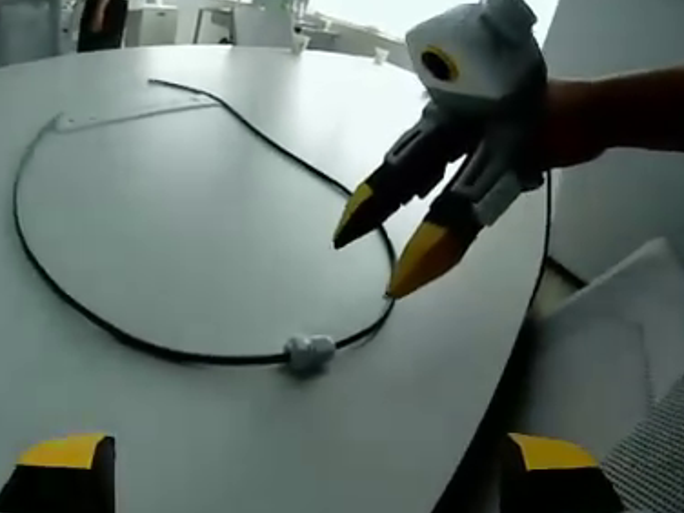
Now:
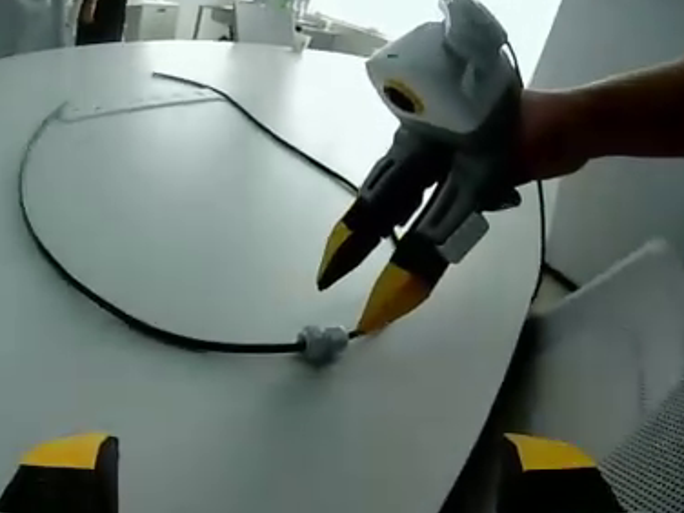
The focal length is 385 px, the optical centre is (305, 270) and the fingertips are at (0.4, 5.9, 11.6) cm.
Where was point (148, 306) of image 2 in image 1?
[135, 320]
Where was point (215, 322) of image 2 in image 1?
[202, 335]
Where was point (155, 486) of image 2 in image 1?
[150, 494]
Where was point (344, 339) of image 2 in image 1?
[331, 349]
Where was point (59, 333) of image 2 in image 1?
[51, 346]
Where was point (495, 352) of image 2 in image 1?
[493, 350]
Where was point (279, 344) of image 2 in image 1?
[265, 356]
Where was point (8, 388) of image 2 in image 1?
[4, 398]
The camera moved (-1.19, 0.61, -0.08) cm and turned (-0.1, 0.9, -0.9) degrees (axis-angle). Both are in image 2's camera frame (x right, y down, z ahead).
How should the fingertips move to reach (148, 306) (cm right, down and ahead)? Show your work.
In image 1: (135, 320)
Lens distortion: too large to triangulate
Depth by eye ≈ 24.2 cm
Right of the camera ≈ -10.5 cm
Down from the camera ≈ 2.4 cm
Offset = (right, down, depth) - fingertips = (-10.5, 2.4, 24.2) - (0.4, 5.9, 11.6) = (-10.9, -3.5, 12.6) cm
Would closing now pinch that exact spot? no
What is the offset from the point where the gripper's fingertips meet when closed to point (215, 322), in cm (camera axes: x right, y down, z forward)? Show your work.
In image 1: (202, 335)
Lens distortion: too large to triangulate
Depth by eye ≈ 24.9 cm
Right of the camera ≈ -6.0 cm
Down from the camera ≈ 3.5 cm
Offset = (right, down, depth) - fingertips = (-6.0, 3.5, 24.9) - (0.4, 5.9, 11.6) = (-6.4, -2.4, 13.3) cm
Would closing now pinch that exact spot? no
